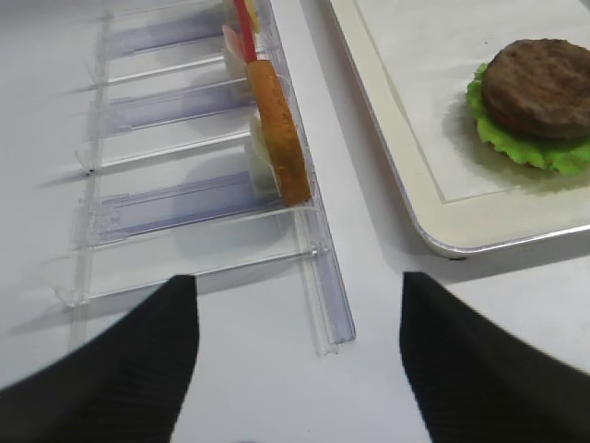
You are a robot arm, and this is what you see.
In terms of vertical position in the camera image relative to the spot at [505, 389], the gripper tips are further up.
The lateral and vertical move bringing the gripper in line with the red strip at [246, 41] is 38 mm left and 56 mm up.
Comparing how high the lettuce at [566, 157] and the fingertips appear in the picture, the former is higher.
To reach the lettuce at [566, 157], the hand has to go right.
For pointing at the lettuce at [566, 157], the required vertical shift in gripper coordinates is down.
